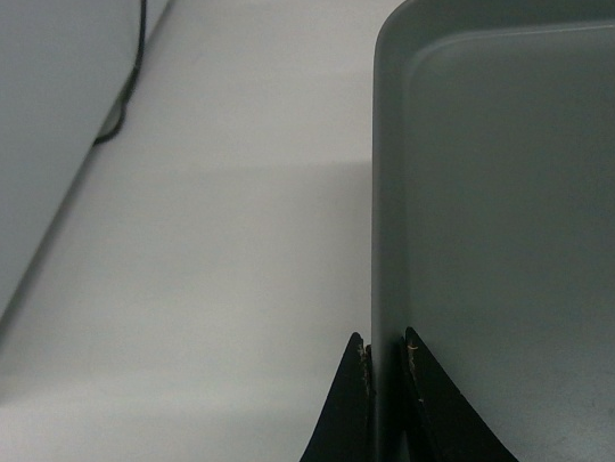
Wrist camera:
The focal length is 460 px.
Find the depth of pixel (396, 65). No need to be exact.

6 inches.

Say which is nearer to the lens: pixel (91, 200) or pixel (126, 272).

Pixel (126, 272).

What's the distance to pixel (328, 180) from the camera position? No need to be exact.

10 inches.

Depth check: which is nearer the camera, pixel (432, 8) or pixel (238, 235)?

Pixel (432, 8).

